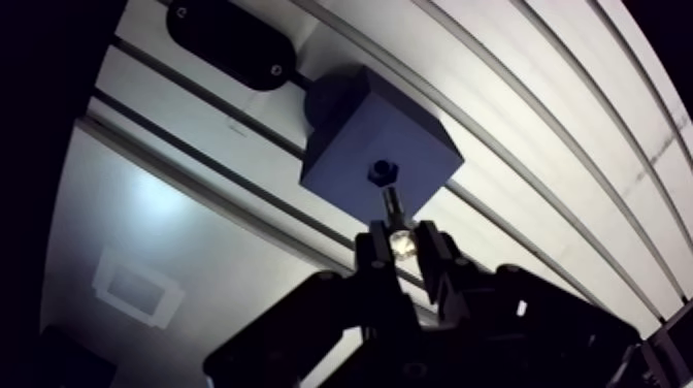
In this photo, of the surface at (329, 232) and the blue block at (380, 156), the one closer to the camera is the blue block at (380, 156).
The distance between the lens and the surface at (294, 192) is 0.331 metres.
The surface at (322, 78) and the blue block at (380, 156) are 0.081 metres apart.
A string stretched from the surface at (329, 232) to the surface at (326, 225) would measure 0.007 metres.
